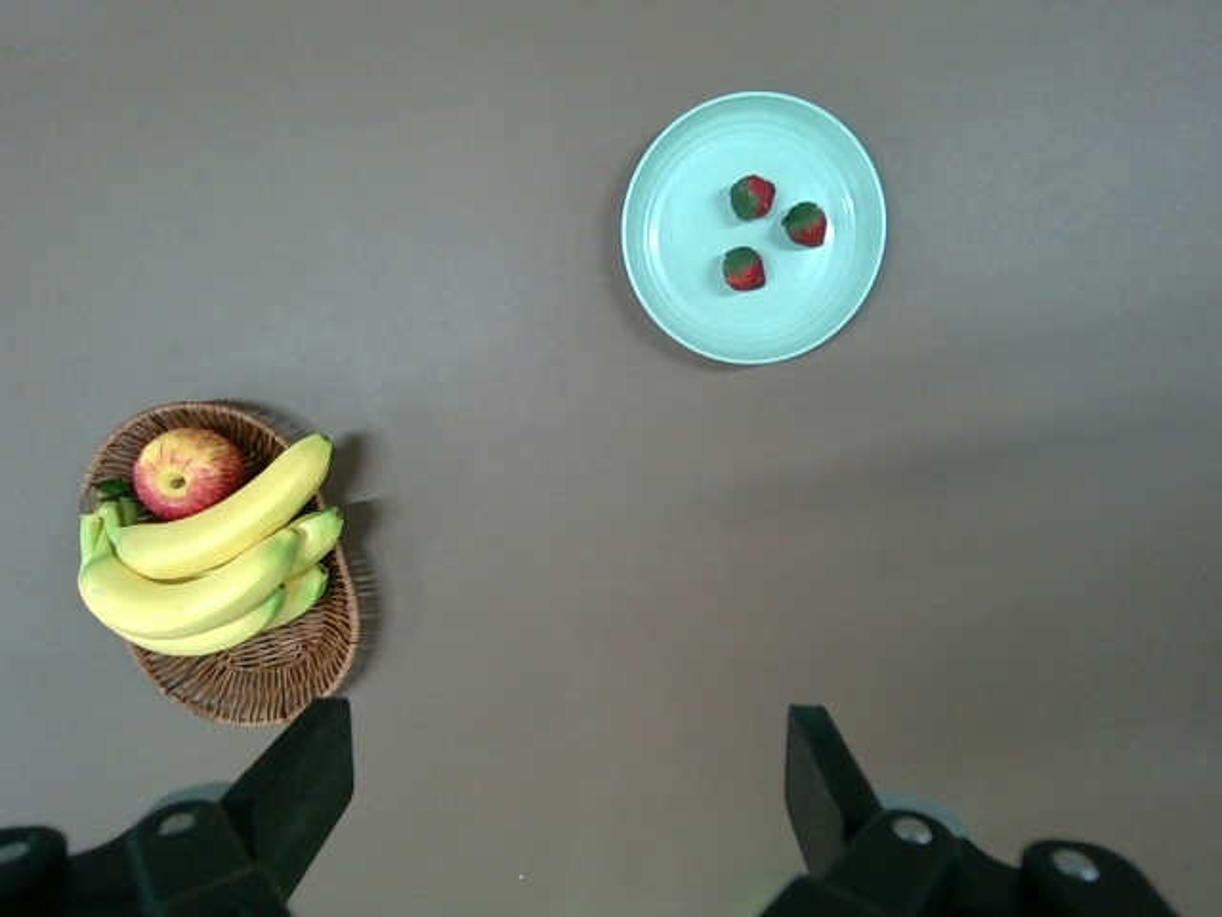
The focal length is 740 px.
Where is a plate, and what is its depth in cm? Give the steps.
Location: (680, 228)
Endpoints: (753, 92), (753, 363)
Apparent size = 363 - 92 = 271 px
True size ≈ 19.8 cm
Depth = focal length * true size / apparent size = 740 * 19.8 / 271 = 54.1 cm
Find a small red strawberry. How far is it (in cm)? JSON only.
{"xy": [804, 224], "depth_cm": 54.6}
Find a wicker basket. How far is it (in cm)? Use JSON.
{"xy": [260, 682], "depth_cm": 63.8}
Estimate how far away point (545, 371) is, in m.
0.599
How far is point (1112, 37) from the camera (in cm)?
55.1
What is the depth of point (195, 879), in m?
0.088
